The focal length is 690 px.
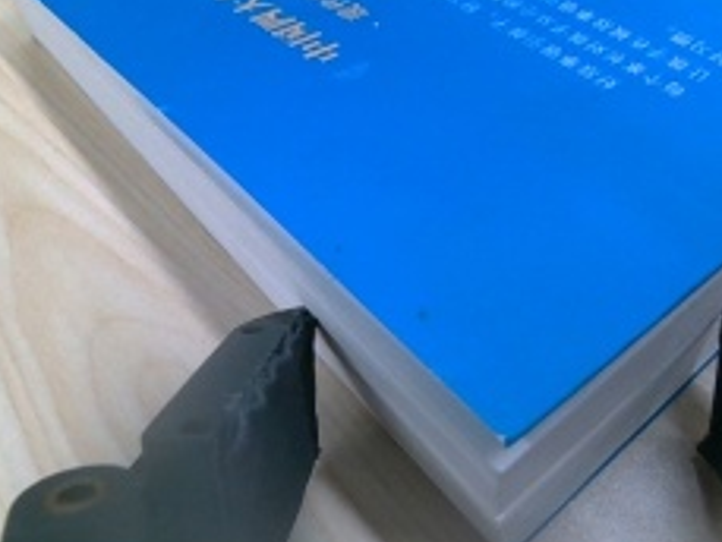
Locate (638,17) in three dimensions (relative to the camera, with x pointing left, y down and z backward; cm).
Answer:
(-4.0, -3.7, -9.6)

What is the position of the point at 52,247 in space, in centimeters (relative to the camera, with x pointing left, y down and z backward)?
(6.0, -0.4, -14.6)

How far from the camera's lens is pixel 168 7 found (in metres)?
0.114

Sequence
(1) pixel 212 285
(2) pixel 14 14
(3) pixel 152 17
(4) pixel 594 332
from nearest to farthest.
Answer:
1. (4) pixel 594 332
2. (3) pixel 152 17
3. (1) pixel 212 285
4. (2) pixel 14 14

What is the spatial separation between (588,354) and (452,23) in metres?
0.057

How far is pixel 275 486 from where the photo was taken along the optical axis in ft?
0.255

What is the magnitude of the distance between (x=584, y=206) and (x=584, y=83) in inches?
0.87

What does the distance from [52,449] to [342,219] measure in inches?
2.84

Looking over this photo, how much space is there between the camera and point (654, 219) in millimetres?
74

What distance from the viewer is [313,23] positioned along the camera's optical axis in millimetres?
106

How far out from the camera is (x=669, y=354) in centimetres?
7.9

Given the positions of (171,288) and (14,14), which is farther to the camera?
(14,14)

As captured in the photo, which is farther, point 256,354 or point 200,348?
point 200,348

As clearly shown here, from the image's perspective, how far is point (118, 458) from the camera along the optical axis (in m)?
0.117

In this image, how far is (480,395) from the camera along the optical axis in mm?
65

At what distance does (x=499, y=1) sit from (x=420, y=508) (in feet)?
0.255

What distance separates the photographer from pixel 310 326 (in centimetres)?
9.0

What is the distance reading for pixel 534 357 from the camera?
0.067 m

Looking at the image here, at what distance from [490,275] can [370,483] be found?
4.9 cm

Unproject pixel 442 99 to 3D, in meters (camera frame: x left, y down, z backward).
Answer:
(-0.011, -0.023, -0.092)

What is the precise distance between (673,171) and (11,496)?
112 mm

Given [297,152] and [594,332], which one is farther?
[297,152]

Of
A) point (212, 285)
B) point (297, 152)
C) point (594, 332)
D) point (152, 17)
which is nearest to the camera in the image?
point (594, 332)
